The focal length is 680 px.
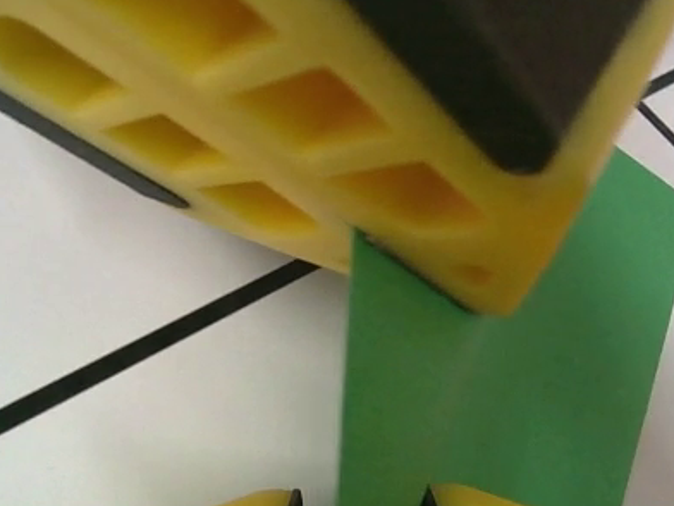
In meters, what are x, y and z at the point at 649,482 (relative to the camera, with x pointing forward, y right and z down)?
(0.125, 0.059, 0.043)

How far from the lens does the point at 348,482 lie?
68 millimetres

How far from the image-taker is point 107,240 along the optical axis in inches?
4.96

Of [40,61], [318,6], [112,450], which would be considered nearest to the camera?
[318,6]

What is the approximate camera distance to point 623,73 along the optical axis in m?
0.047

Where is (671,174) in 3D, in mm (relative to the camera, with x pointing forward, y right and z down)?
(171, 85, -20)

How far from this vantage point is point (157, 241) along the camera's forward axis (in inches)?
5.04

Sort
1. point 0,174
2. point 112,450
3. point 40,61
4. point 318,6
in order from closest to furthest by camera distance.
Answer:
point 318,6
point 40,61
point 112,450
point 0,174

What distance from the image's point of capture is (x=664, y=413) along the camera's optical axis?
0.440 feet

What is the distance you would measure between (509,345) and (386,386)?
2.16 inches

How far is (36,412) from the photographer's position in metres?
0.107

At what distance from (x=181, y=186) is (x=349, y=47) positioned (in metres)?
0.035

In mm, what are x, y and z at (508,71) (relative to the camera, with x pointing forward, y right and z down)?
(37, 9, -10)

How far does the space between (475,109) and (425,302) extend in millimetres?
36

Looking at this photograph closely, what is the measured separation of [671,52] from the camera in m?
0.200

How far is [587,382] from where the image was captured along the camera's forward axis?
0.411 ft

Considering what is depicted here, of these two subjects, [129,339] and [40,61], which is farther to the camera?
[129,339]

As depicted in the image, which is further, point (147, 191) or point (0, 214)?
point (0, 214)

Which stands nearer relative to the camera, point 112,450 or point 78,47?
point 78,47

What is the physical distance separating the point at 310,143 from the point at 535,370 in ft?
0.272

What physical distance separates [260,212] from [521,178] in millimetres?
31

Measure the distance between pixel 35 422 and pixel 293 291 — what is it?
0.162 feet

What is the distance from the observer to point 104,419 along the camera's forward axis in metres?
0.109
